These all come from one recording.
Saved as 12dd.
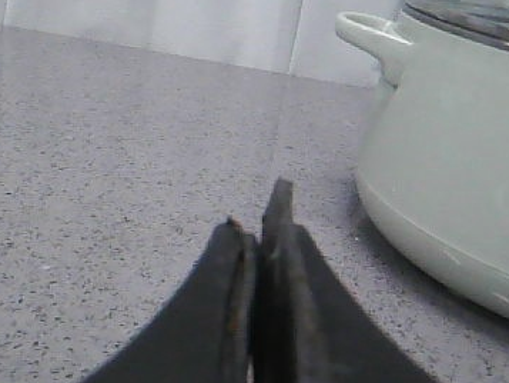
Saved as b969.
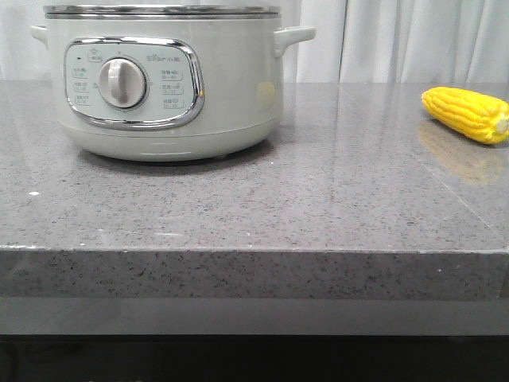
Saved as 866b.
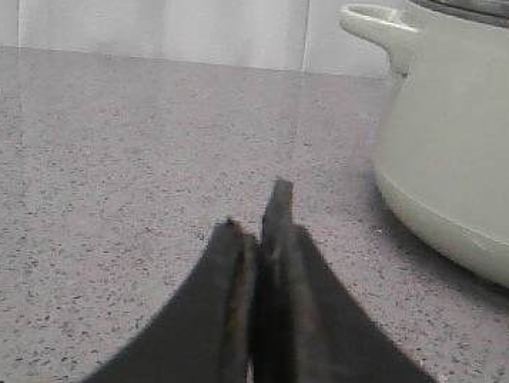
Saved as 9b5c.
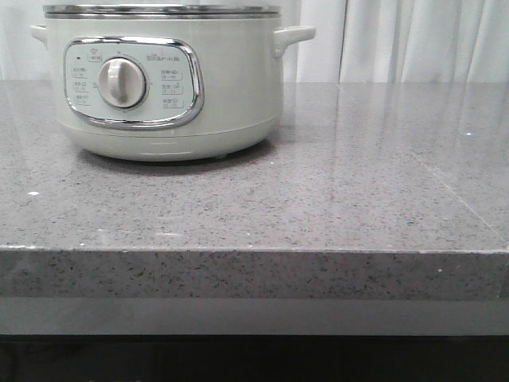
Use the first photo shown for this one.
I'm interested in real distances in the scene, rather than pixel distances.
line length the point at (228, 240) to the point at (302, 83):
0.64 m
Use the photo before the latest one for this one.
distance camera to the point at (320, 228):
0.40 m
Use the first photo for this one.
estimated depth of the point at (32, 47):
0.70 m
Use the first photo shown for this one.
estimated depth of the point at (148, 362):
0.08 m
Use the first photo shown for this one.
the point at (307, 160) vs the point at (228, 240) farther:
the point at (307, 160)
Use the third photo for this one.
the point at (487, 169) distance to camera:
0.32 m
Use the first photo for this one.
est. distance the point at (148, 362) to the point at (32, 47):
0.67 m
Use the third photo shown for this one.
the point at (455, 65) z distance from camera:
0.32 m
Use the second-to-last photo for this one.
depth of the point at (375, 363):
0.08 m
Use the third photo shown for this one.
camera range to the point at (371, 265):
0.37 m
